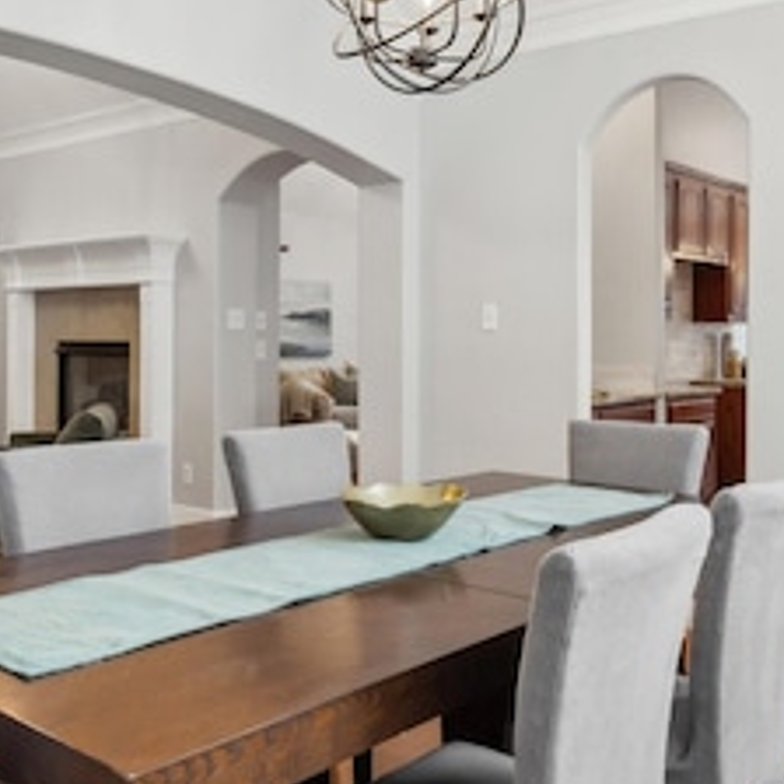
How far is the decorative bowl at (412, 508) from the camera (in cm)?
228.9
